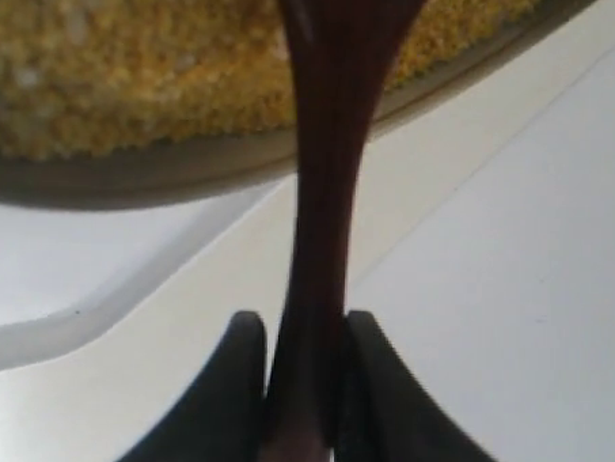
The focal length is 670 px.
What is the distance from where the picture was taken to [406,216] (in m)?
0.56

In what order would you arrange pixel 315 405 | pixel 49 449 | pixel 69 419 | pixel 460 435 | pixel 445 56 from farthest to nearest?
1. pixel 49 449
2. pixel 69 419
3. pixel 445 56
4. pixel 315 405
5. pixel 460 435

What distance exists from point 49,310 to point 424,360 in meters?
0.41

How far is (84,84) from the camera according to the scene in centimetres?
8.5

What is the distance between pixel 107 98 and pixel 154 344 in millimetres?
392

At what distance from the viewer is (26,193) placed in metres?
0.09

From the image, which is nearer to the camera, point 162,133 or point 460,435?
point 460,435

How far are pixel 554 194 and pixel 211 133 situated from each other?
17.32 inches

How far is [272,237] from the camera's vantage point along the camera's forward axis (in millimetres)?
406

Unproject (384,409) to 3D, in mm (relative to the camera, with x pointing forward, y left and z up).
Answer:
(88, -10, -23)

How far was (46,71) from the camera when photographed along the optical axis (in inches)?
3.10

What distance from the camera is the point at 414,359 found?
0.65 meters

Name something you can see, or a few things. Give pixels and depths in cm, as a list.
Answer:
- millet (79, 14): 7.6 cm
- wooden spoon (329, 163): 9.6 cm
- whole steel bowl (147, 177): 10.7 cm

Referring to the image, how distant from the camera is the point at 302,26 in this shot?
9.1 cm

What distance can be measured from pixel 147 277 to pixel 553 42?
0.859 ft

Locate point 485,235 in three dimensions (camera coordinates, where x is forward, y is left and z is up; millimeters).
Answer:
(560, -148, -4)

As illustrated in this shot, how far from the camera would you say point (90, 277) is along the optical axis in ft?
1.01

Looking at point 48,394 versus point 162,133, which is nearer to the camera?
point 162,133
